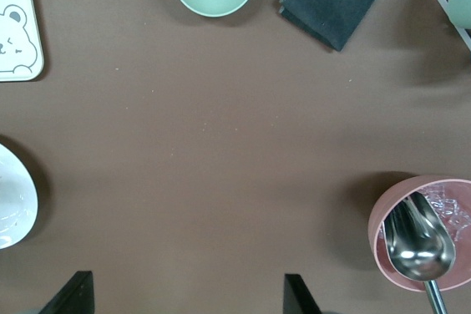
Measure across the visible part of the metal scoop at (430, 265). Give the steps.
Actual size ≈ 8.1 cm
Edge pixels: (410, 278), (454, 250)
Size in the image = sqrt((454 - 410)^2 + (278 - 250)^2) = 52 px
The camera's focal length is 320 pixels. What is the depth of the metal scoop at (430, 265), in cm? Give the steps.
Distance = focal length * actual size / size in the image = 320 * 8.1 / 52 = 49.8 cm
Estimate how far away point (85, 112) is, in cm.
54.0
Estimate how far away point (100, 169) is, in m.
0.571
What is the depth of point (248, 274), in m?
0.631
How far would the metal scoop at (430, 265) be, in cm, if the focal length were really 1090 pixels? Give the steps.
Distance = focal length * actual size / size in the image = 1090 * 8.1 / 52 = 169.8 cm
